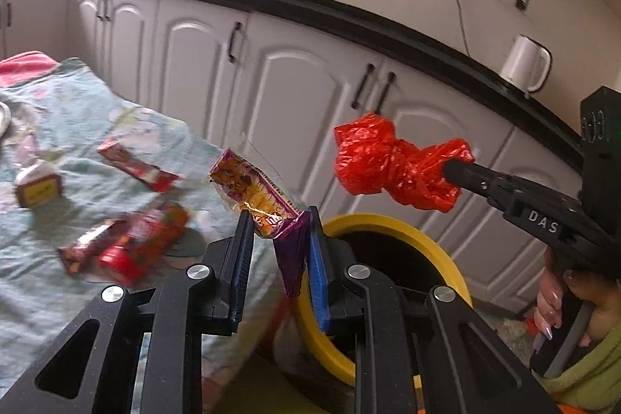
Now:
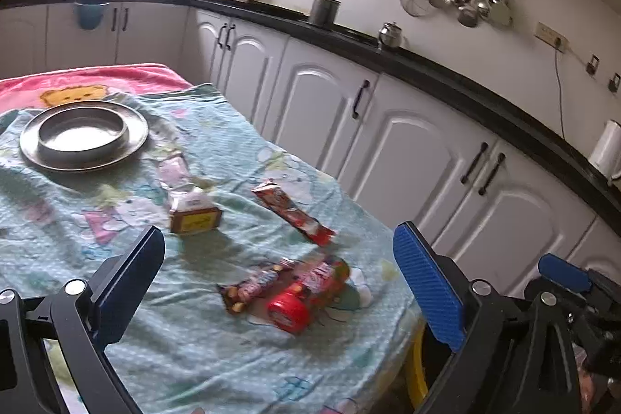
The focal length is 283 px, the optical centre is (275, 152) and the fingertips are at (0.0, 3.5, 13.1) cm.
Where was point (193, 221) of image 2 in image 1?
[35, 192]
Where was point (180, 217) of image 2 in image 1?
[22, 190]
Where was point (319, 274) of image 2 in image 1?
[148, 221]
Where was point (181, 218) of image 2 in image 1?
[23, 192]
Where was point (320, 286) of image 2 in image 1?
[147, 234]
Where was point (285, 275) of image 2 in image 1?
[119, 227]
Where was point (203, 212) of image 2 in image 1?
[42, 181]
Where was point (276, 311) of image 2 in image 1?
[106, 266]
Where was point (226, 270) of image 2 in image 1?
[68, 233]
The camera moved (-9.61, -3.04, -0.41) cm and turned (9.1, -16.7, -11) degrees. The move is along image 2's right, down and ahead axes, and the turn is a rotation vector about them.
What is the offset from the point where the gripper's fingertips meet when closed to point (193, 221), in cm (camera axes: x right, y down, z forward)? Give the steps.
In image 1: (35, 192)
Lens distortion: too large to triangulate
Depth ≈ 25.9 cm
Right of the camera ≈ -7.9 cm
Down from the camera ≈ 6.7 cm
Offset = (right, down, depth) − fingertips = (-7.9, 6.7, 25.9) − (0.0, 3.5, 13.1) = (-7.9, 3.2, 12.8) cm
Would closing now pinch that exact spot? no
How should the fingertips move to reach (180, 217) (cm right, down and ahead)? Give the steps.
In image 1: (22, 190)
Lens distortion: too large to triangulate
Depth ≈ 24.6 cm
Right of the camera ≈ -8.7 cm
Down from the camera ≈ 6.0 cm
Offset = (right, down, depth) − fingertips = (-8.7, 6.0, 24.6) − (0.0, 3.5, 13.1) = (-8.7, 2.5, 11.5) cm
Would closing now pinch that exact spot? no
